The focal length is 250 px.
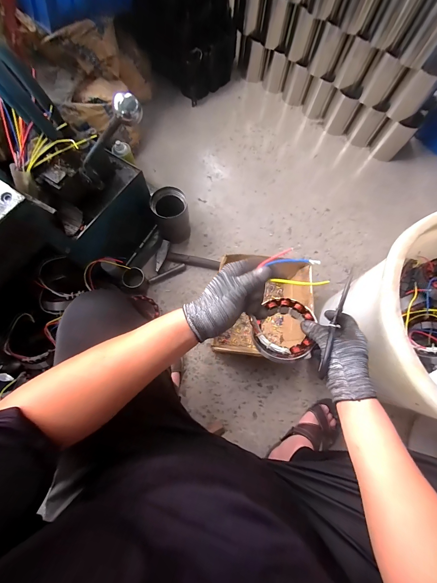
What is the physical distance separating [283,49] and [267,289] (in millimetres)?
1027

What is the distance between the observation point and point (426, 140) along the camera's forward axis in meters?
1.114

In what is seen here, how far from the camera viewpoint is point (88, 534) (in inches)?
8.44

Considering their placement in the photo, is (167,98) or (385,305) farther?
(167,98)

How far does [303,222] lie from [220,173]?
0.395 m

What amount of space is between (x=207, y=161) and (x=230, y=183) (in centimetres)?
14.6

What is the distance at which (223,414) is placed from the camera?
0.786 metres

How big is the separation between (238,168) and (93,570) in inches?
45.42

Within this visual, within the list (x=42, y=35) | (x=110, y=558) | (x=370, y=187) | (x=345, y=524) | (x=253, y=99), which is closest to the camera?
(x=110, y=558)

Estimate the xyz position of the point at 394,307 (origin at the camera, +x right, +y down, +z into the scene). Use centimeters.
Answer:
(28.6, 2.6, 40.8)

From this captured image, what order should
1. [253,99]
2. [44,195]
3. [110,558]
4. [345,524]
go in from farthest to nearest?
[253,99] → [44,195] → [345,524] → [110,558]

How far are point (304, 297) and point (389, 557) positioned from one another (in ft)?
1.859

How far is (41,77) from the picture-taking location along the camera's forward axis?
847mm

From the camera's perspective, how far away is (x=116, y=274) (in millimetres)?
815

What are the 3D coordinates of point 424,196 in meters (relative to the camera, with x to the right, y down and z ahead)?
(0.880, -0.406, 1.073)

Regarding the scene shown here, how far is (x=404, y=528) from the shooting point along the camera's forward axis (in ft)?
0.931

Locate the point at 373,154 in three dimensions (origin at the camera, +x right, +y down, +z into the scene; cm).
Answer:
(69.6, -61.5, 112.7)

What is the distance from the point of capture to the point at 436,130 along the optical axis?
1.067m

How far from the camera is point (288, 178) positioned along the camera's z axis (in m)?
1.148

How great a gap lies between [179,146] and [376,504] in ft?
4.040

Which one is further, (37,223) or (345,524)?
(37,223)

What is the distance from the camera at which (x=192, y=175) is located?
3.385 ft

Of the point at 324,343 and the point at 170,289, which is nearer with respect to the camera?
the point at 324,343
